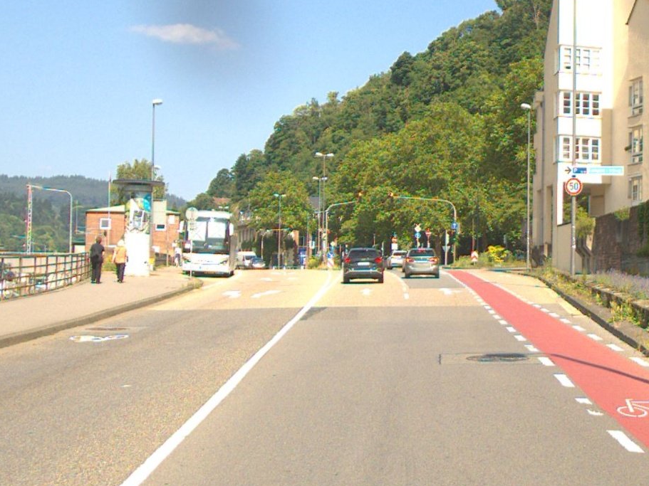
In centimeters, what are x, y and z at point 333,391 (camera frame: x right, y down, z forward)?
(10, 149, 1220)

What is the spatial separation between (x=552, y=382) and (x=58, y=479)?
637 centimetres

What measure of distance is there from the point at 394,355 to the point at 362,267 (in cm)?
3369

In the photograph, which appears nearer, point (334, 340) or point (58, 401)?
point (58, 401)

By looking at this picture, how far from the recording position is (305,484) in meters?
7.48

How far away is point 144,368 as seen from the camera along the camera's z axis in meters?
15.1

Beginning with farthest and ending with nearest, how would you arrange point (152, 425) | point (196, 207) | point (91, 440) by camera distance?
point (196, 207)
point (152, 425)
point (91, 440)

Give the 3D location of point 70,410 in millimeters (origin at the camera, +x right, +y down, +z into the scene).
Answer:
(-2441, 1542, 11349)

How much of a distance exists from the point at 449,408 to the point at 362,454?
2.39m

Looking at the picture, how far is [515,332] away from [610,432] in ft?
33.9

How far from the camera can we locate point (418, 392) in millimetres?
11878

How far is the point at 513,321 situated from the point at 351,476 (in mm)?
14987

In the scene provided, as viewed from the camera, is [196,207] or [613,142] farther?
[613,142]

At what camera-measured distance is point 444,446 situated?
8865 mm

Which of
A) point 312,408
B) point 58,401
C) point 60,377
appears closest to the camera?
point 312,408

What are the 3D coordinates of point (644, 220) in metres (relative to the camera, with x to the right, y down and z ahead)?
(14.33, -0.95, 50.65)

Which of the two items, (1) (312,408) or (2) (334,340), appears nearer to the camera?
(1) (312,408)

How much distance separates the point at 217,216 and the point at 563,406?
54.1 m

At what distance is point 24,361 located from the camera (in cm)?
1647

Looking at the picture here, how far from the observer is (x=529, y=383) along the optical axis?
12.8 meters

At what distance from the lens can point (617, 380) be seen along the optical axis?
1278cm

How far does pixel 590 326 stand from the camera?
67.3 ft

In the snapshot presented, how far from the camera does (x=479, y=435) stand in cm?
927
